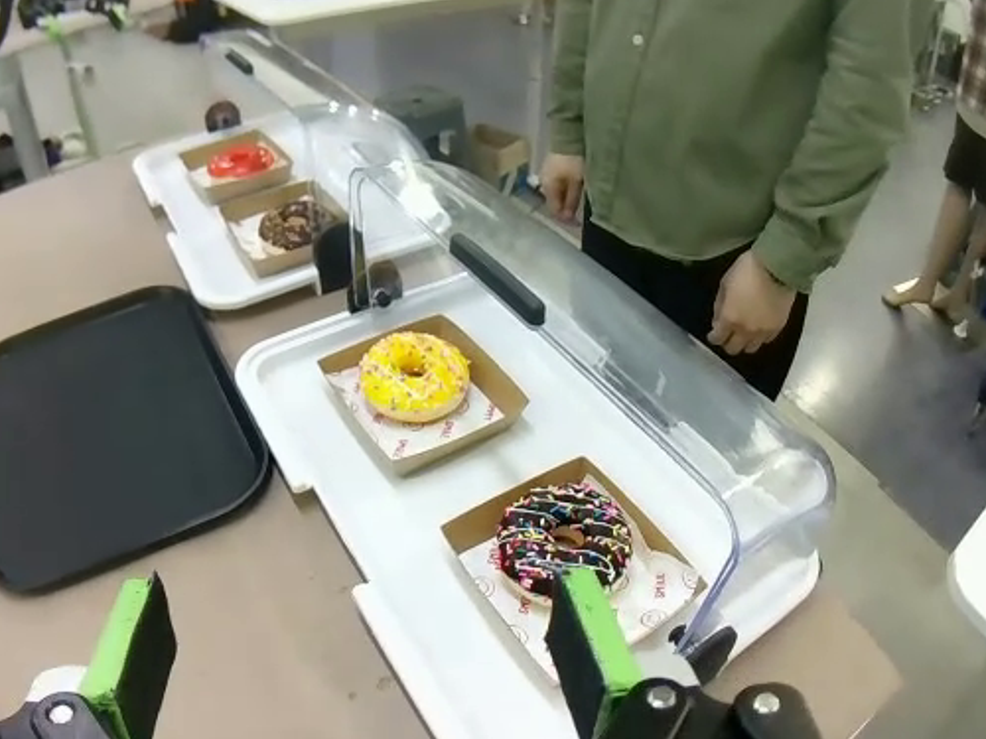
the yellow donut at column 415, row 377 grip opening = 4 in
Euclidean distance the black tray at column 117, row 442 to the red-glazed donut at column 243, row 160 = 19 in
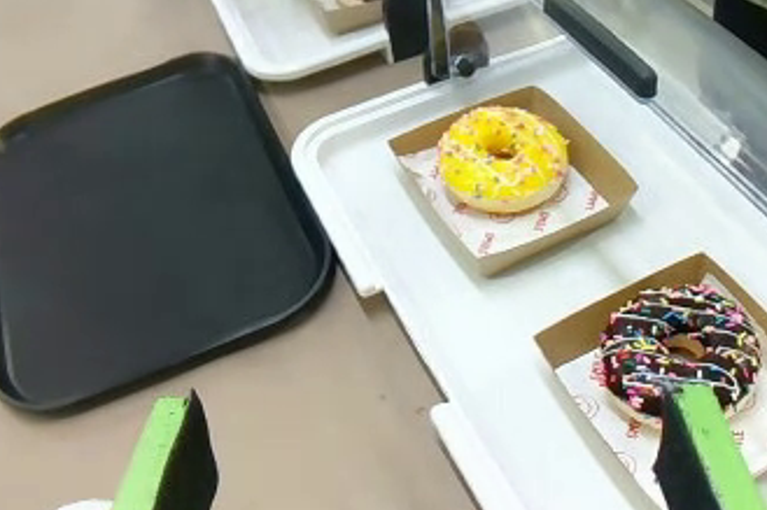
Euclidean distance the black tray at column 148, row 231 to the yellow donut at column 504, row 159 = 11 in
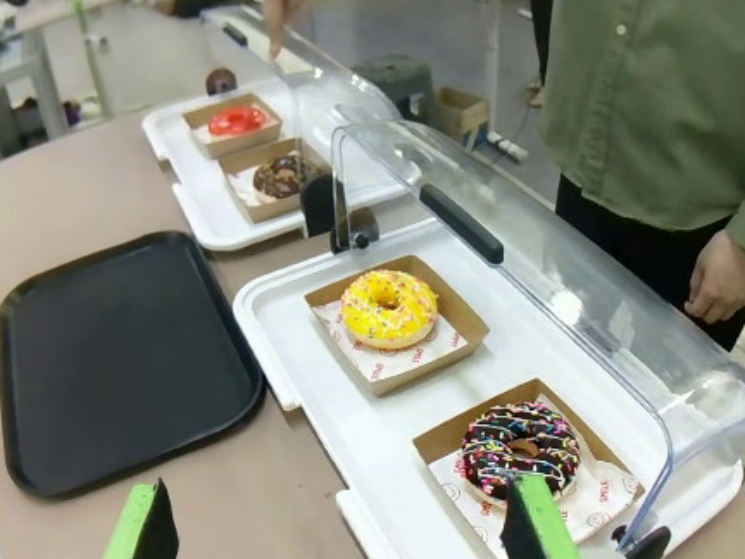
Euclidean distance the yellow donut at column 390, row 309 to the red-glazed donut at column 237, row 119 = 20 in
